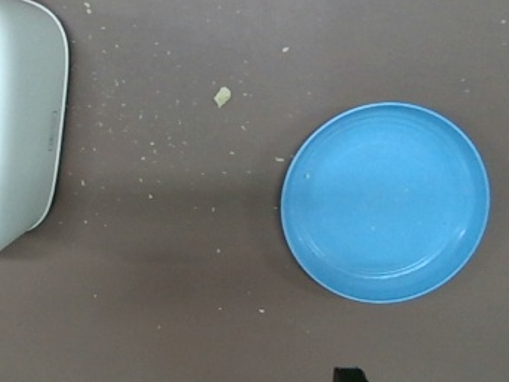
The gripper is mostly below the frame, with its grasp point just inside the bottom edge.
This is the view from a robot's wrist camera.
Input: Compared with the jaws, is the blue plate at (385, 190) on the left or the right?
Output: right
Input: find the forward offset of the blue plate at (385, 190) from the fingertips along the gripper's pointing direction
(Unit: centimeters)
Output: 40.4 cm
